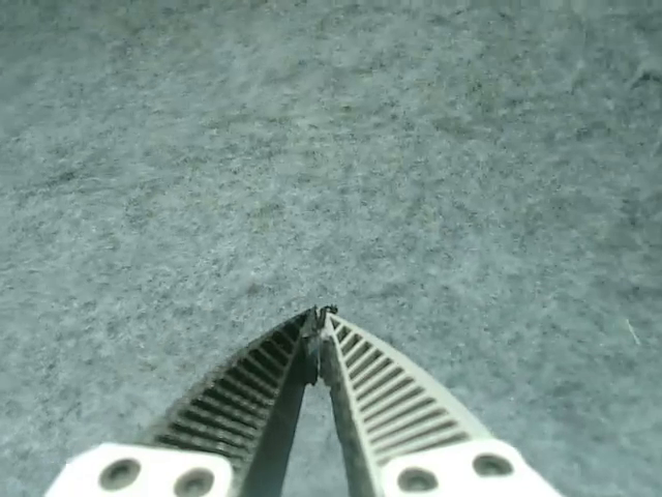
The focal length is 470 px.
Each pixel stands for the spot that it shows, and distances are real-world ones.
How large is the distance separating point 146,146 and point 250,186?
55mm

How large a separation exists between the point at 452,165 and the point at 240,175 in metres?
0.083

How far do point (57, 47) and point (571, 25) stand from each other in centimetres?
23.8

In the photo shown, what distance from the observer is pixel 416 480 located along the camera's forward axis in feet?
0.241

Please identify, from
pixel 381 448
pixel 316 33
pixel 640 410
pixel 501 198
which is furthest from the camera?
pixel 316 33

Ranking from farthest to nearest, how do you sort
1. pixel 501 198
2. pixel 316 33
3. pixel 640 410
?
pixel 316 33, pixel 501 198, pixel 640 410

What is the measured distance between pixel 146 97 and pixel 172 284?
0.301ft

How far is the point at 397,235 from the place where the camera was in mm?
167

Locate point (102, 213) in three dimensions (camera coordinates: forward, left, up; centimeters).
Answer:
(19.7, 9.6, 1.4)

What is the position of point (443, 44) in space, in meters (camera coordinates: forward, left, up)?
(0.190, -0.046, 0.082)

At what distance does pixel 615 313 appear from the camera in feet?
0.474

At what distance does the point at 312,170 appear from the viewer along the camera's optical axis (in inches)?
7.18

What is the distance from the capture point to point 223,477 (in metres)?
0.071

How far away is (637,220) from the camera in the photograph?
15.2 cm

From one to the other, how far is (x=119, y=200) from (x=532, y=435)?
0.176 metres

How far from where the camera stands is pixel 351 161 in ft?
0.592

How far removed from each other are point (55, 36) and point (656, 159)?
0.902ft

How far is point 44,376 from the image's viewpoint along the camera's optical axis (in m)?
0.177

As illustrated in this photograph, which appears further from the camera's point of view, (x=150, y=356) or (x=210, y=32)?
(x=210, y=32)

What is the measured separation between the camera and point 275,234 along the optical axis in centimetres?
17.6

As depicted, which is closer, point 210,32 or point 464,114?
point 464,114

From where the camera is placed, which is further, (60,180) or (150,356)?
(60,180)

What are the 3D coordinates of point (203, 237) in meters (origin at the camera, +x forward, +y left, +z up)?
(0.182, 0.050, 0.004)
